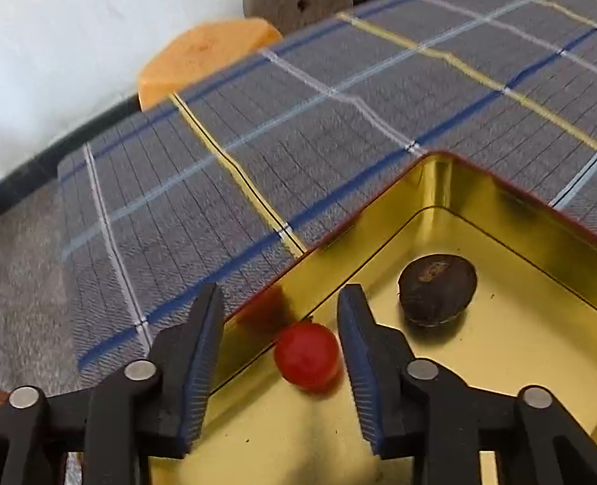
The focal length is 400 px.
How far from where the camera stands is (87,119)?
1.420 m

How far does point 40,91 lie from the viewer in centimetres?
123.3

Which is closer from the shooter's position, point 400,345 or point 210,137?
point 400,345

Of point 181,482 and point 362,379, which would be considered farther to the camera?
point 181,482

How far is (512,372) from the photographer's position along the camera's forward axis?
0.547 feet

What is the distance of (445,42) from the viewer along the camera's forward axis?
33.8 centimetres

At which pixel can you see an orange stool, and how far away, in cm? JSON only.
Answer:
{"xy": [204, 58], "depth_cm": 77.4}

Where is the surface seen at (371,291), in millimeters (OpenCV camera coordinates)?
(40, 27, 213)

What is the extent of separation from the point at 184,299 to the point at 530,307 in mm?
199

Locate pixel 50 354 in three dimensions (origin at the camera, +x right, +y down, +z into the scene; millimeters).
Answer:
(-740, 363, 1001)

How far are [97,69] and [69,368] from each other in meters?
1.103

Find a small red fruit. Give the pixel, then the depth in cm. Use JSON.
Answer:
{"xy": [305, 357], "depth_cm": 17.2}

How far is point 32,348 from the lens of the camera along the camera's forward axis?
3.345 ft

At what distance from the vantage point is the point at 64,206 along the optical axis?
0.319 metres

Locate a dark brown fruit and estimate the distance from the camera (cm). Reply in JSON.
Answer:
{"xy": [438, 291], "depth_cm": 17.5}

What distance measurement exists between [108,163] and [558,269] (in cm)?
36.8

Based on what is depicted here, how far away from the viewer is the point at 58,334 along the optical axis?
1040 millimetres

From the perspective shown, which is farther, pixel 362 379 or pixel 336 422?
pixel 336 422

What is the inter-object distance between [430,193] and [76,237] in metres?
0.269

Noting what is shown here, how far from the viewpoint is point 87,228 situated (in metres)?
0.293
